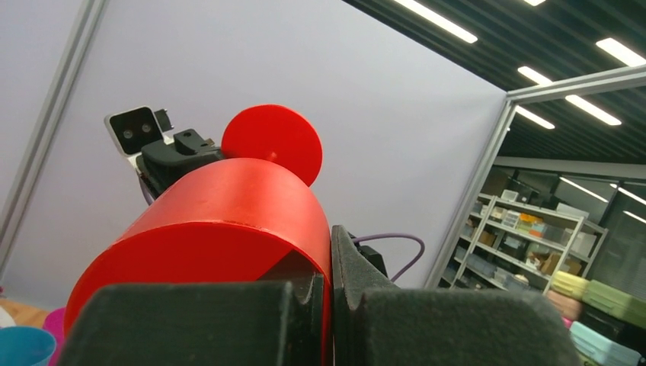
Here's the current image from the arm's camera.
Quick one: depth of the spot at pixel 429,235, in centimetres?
Around 92.6 centimetres

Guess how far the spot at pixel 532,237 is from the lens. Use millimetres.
Around 3943 millimetres

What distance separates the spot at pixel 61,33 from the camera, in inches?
Around 27.0 inches

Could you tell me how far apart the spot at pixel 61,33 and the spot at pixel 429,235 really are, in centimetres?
Around 99.4 centimetres

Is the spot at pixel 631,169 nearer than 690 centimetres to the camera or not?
Yes

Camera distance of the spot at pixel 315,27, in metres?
Around 0.795 metres

